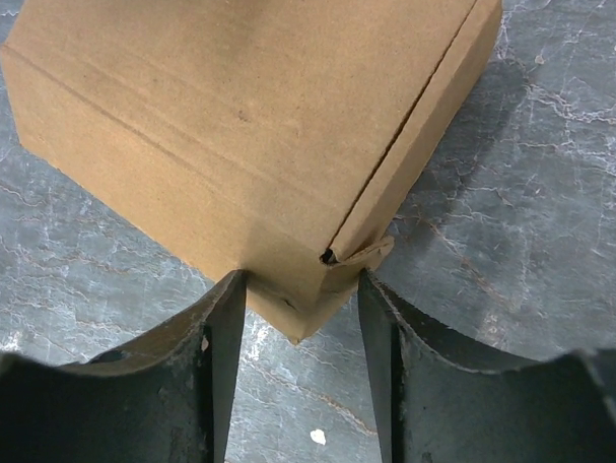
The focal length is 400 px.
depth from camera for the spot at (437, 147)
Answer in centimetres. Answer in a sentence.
In this image, the depth of the spot at (437, 147) is roughly 16.4 centimetres.
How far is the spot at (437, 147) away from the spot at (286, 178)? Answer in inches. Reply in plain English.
Straight-line distance, the spot at (437, 147) to the spot at (286, 178): 2.8 inches.
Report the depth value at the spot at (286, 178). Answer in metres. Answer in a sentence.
The camera is separated from the spot at (286, 178) by 0.128 metres.
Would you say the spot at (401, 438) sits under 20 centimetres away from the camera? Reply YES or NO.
YES.
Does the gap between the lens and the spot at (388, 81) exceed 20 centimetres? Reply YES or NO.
NO.
